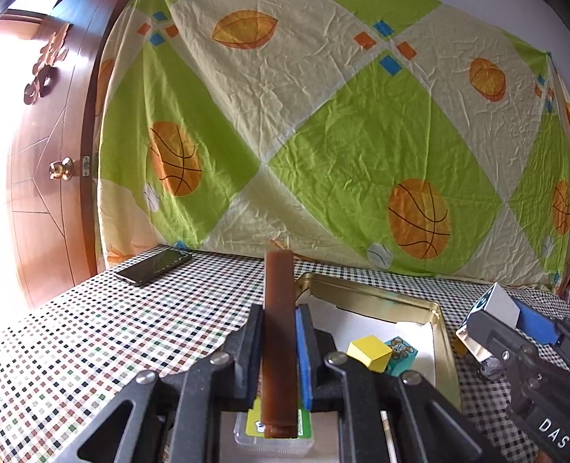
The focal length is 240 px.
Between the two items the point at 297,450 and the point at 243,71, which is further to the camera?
the point at 243,71

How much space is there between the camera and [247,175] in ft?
1.530

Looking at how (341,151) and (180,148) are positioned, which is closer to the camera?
(341,151)

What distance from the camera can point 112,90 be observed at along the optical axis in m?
0.400

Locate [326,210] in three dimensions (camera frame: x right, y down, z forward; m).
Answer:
(0.080, -0.041, 0.460)

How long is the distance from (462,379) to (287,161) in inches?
17.35

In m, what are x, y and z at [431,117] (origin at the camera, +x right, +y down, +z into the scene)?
(0.287, -0.230, 0.377)

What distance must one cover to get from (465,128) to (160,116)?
639 millimetres

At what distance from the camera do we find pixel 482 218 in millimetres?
402

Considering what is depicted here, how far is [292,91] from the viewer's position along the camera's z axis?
40.0 cm

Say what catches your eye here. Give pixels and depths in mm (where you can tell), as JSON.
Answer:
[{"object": "clear case", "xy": [274, 442]}, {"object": "gold tin", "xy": [443, 329], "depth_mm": 212}, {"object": "brown comb", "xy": [279, 337], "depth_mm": 104}]

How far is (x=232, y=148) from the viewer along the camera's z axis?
45.4 cm

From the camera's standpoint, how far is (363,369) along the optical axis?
6.9cm

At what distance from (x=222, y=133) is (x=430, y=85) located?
43.8 centimetres

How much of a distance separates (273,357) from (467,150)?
20.77 inches

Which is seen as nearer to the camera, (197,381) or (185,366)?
(197,381)

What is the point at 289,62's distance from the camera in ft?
1.267

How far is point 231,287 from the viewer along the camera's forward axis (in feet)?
1.245
